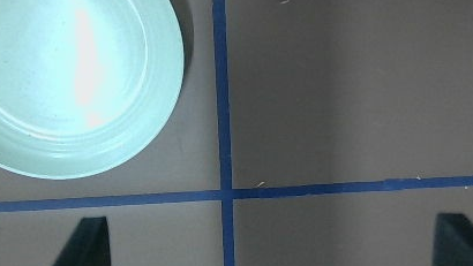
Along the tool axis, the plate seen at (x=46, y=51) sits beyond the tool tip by 26 centimetres.
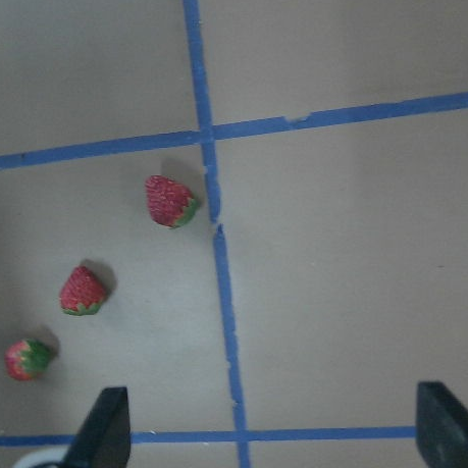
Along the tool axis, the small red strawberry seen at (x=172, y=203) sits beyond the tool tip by 16 centimetres.
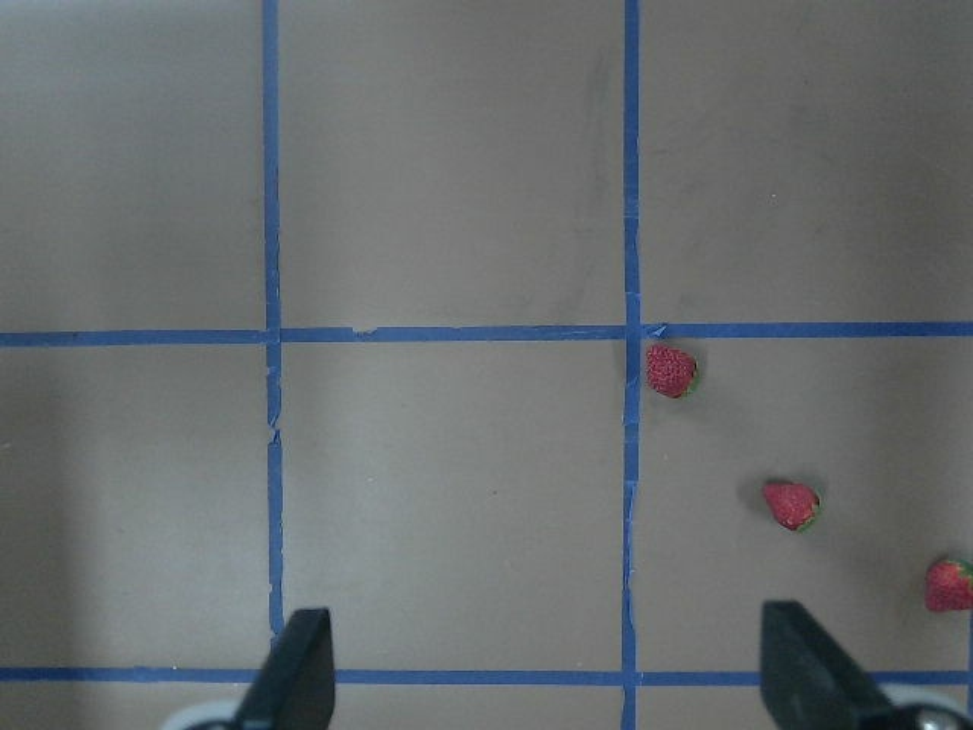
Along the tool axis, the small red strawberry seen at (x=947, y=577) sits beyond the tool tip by 30 centimetres.
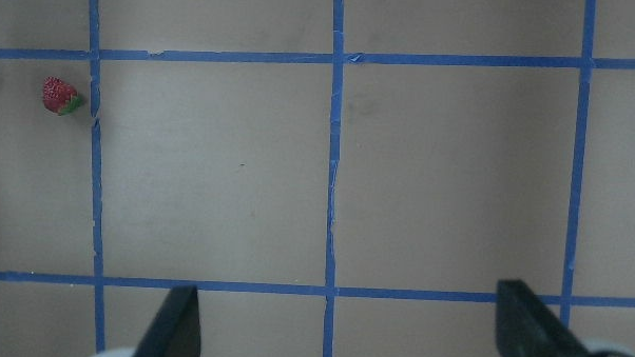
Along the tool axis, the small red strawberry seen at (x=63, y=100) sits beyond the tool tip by 32 centimetres.
